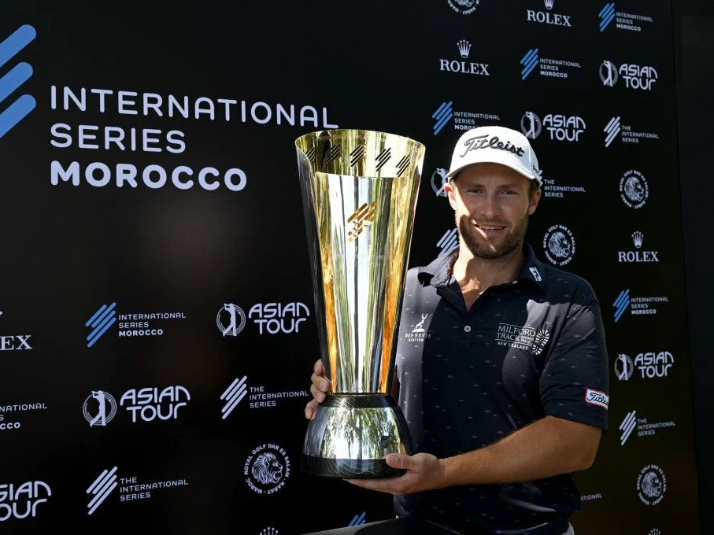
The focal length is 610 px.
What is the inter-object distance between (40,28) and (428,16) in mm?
1491

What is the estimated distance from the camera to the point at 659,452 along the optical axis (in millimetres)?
2875

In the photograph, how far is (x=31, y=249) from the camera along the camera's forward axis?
1.98m

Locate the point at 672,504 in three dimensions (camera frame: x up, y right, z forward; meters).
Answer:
(-1.13, 1.50, 2.90)

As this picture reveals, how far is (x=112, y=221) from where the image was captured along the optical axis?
2.07 m

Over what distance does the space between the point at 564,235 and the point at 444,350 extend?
5.19ft

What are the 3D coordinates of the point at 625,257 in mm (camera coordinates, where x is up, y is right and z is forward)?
(47, 1266, 2876)

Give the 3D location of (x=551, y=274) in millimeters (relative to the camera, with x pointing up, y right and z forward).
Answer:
(-16, 460, 1439)

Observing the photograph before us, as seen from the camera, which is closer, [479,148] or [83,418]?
[479,148]

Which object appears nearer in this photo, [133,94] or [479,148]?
[479,148]

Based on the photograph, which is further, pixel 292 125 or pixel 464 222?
pixel 292 125

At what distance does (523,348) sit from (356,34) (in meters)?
1.60

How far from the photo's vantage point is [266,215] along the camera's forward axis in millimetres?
2268

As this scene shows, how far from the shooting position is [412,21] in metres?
2.53

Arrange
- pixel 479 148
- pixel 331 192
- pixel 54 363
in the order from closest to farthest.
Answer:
1. pixel 331 192
2. pixel 479 148
3. pixel 54 363

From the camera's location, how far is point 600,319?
1374mm

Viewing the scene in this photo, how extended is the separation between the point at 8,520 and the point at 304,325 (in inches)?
45.2

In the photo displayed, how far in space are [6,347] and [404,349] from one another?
4.36ft

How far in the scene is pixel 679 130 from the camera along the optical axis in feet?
10.0

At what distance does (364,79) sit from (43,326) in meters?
1.50

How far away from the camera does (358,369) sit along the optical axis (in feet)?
3.61

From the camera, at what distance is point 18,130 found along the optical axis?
1.98m

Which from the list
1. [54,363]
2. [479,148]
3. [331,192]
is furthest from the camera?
[54,363]
